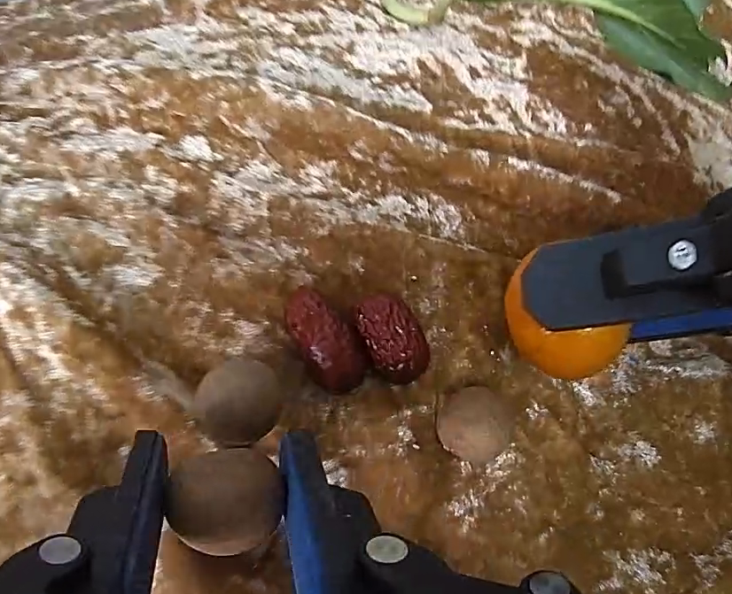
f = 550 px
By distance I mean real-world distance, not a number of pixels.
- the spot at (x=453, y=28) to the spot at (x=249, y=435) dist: 21 centimeters
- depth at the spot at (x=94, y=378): 13 centimeters
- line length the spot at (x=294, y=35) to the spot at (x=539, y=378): 17 centimeters
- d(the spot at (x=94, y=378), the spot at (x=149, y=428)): 2 centimeters
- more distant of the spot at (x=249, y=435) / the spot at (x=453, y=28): the spot at (x=453, y=28)
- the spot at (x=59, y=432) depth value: 13 centimeters
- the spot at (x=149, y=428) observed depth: 13 centimeters
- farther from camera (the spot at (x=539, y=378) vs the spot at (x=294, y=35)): the spot at (x=294, y=35)
